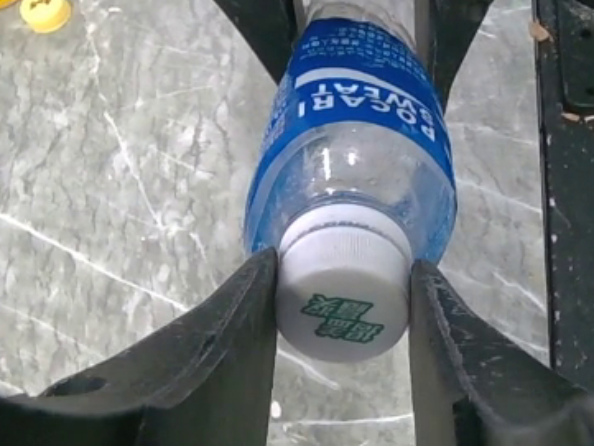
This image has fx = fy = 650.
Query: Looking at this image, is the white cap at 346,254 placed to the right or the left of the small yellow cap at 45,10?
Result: right
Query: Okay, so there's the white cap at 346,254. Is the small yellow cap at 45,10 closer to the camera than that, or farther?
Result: farther
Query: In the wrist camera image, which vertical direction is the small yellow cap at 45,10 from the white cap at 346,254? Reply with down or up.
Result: up
